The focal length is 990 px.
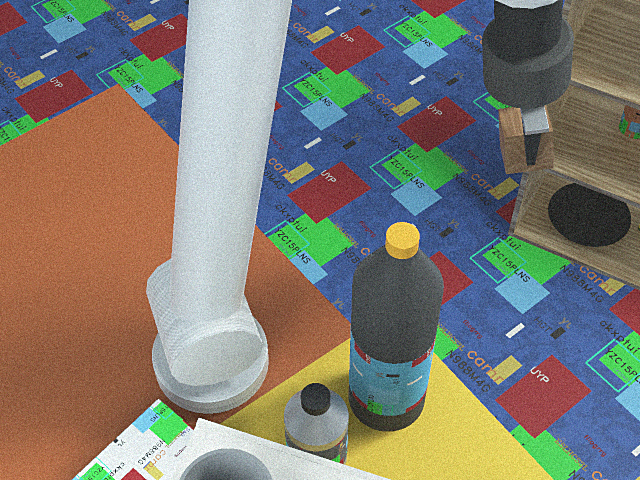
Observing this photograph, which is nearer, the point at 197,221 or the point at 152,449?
the point at 197,221

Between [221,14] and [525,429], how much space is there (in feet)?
5.113

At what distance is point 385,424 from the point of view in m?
1.101

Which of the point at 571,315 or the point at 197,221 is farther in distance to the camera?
the point at 571,315

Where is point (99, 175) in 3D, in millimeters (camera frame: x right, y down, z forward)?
(-299, -87, 1342)

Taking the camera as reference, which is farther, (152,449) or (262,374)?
(262,374)

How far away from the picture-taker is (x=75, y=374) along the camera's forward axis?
3.811 ft

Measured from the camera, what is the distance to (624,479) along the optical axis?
2023mm

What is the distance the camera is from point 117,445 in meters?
1.039

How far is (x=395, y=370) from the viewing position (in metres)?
1.001

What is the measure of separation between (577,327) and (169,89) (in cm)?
124.7

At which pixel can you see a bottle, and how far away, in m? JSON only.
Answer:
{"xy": [317, 423], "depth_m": 0.994}

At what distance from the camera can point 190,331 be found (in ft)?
3.359

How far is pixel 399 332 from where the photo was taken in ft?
3.090

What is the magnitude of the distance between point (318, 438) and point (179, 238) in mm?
246

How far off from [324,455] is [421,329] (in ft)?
0.593

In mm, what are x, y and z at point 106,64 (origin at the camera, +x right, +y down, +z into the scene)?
(-593, -487, 2753)

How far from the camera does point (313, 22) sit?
285.0cm
